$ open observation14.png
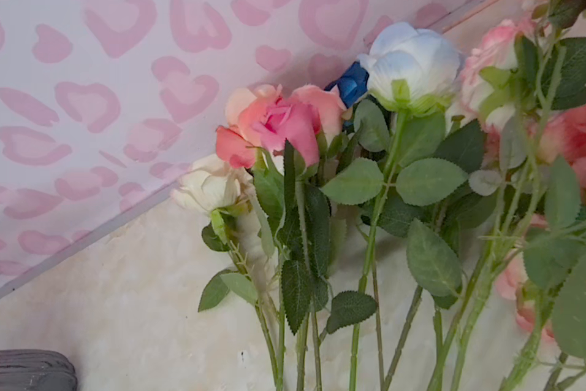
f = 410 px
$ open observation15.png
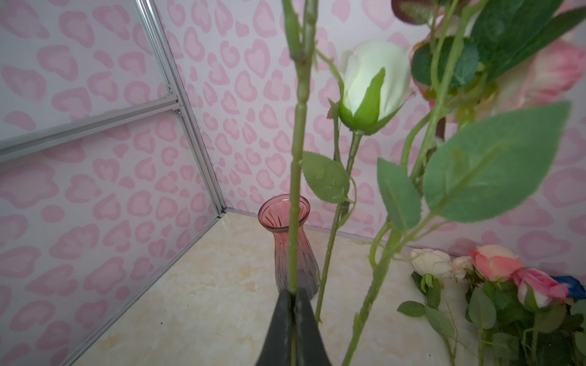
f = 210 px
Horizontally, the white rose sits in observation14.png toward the right.
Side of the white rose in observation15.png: right.
